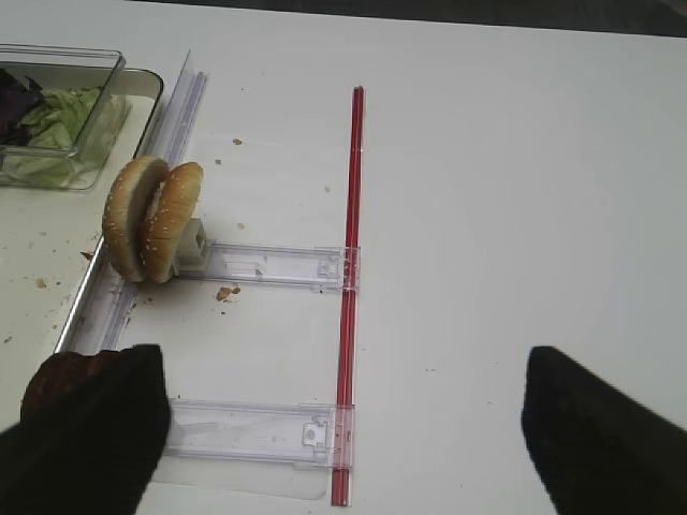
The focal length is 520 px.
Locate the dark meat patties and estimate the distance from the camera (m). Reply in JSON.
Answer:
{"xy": [64, 380], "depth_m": 0.286}

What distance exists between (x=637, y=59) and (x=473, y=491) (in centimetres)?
53.2

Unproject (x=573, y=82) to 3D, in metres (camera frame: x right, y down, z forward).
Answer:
(0.247, -0.173, 0.575)

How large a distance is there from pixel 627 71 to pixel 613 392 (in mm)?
607

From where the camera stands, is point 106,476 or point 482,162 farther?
point 482,162

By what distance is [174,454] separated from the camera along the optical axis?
322mm

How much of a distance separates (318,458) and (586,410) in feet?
0.858

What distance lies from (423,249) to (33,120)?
36.4cm

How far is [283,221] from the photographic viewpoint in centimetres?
43.7

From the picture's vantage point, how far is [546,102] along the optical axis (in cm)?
55.2

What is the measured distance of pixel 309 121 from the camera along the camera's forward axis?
515mm

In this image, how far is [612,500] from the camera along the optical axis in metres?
0.084

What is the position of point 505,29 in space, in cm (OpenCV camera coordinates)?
(19.0, -25.4, 63.4)

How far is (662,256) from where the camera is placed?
435mm

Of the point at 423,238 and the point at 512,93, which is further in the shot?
the point at 512,93

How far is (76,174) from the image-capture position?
17.52 inches

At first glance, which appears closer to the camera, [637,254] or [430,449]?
[430,449]

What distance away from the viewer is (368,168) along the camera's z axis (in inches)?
18.90
